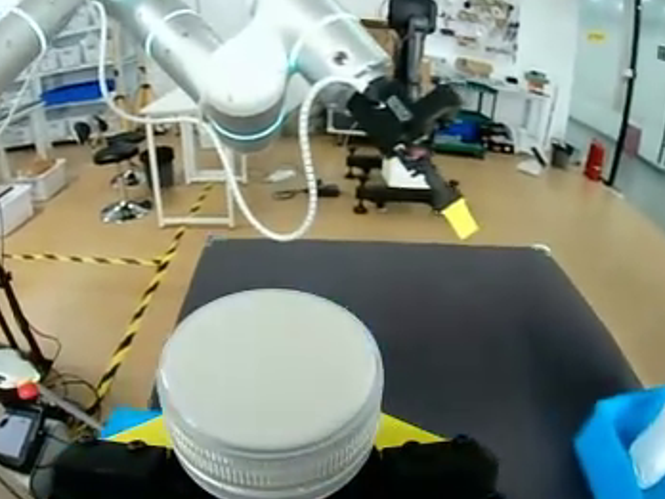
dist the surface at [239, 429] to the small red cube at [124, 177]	small red cube not found
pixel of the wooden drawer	wooden drawer not found
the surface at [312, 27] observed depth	41 centimeters
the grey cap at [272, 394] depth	7 centimeters
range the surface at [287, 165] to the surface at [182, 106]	139 centimeters
